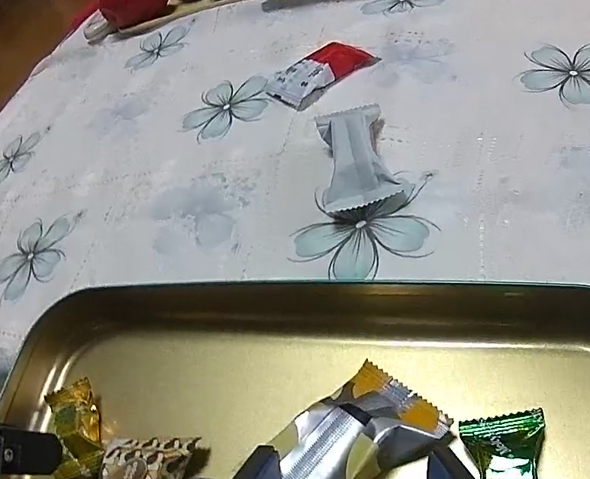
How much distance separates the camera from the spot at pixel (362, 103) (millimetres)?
~377 mm.
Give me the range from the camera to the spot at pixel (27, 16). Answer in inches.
~93.3 in.
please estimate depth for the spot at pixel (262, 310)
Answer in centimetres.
~26.8 cm.
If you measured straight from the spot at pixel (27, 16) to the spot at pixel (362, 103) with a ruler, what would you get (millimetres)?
~2600 mm.
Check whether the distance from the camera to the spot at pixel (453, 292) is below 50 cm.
Yep.
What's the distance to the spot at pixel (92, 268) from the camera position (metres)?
~0.361 m.
